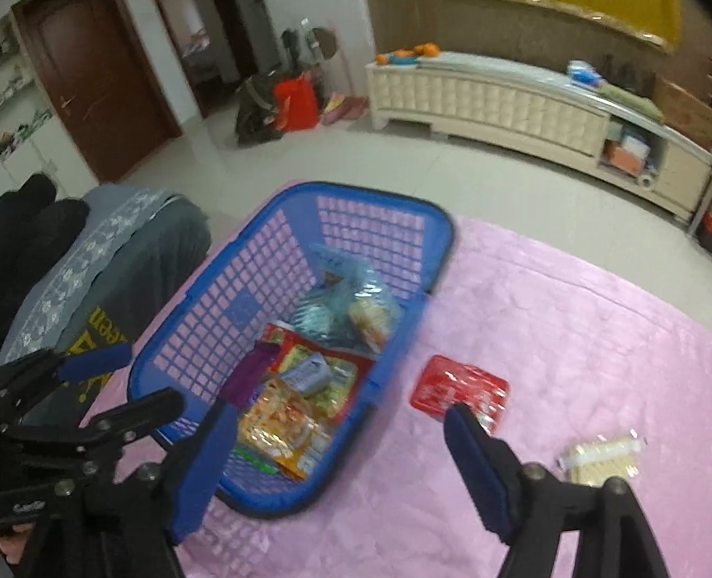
- Please give distance of the pink cloth at (576, 331) from pixel (478, 174). Report lengths in mm. A rough figure will do. Spell it out.
- one thousand ninety-three millimetres
- From this vantage point, how far off is the pink cloth at (576, 331)? Report lengths in mm. A rough figure will do. Spell it out.
- two hundred eighty-seven millimetres
- In this picture, how far from the camera is pixel (435, 71)? Report lengths in mm. A rough figure will do. Spell it out.
- one thousand one hundred sixty-eight millimetres
- Which one is closer to the lens, pixel (234, 302) or pixel (266, 180), in this image?
- pixel (234, 302)
- I need to know which of pixel (458, 224) and pixel (478, 174) is farther from the camera.
- pixel (478, 174)
- What is the depth value of pixel (457, 152)? Report lengths in mm. A rough figure will do. Spell it out.
- one thousand three hundred twenty-six millimetres
